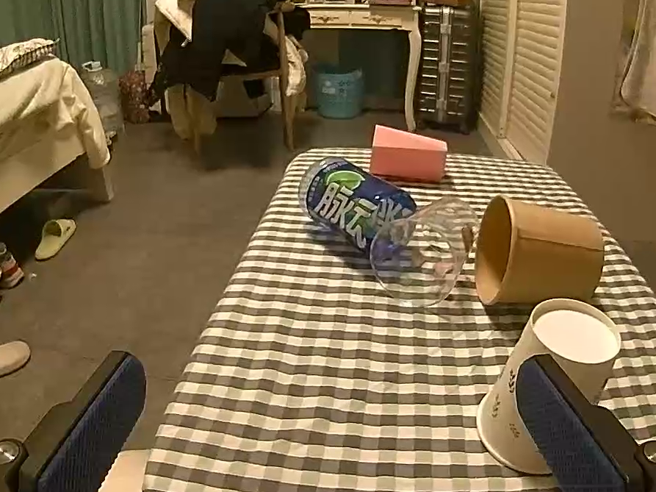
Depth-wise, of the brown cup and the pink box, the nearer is the brown cup.
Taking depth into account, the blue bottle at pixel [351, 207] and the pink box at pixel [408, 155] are seven inches apart.
